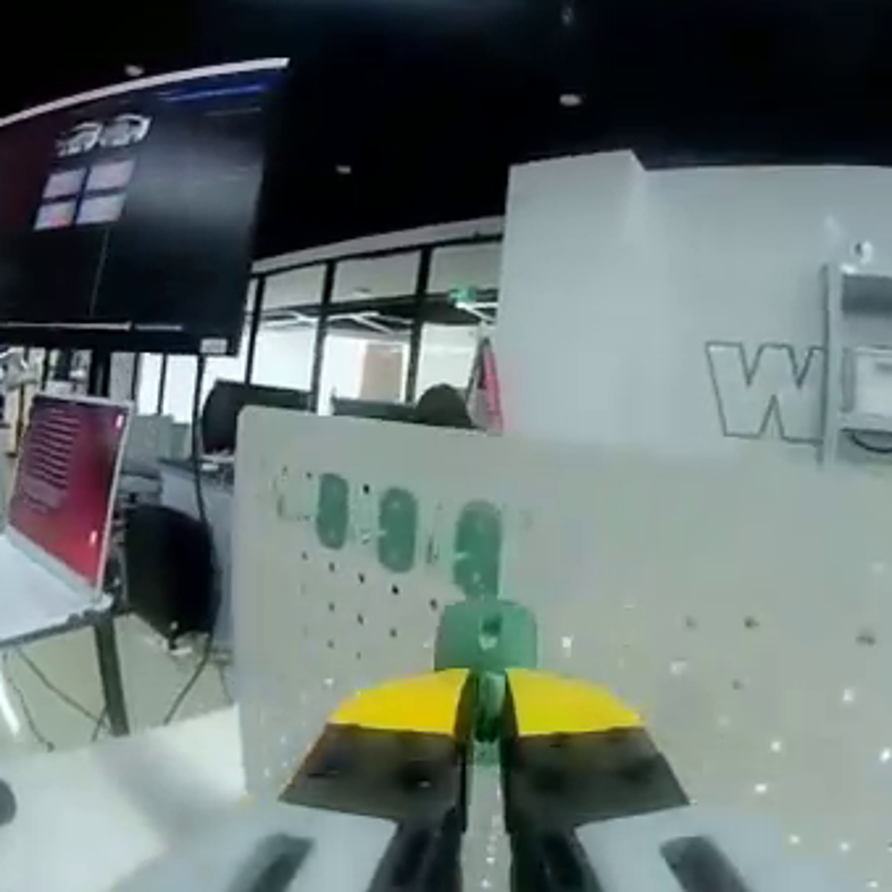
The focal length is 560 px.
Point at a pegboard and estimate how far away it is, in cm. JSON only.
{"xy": [867, 659], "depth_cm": 16.3}
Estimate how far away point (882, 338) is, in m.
1.93
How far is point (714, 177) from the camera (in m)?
2.54
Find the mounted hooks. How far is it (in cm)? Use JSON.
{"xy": [393, 527], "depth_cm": 29.2}
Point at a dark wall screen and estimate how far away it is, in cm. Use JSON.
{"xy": [106, 198], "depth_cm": 52.0}
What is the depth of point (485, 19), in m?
1.95
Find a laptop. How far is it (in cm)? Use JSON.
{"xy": [38, 527], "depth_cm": 59.6}
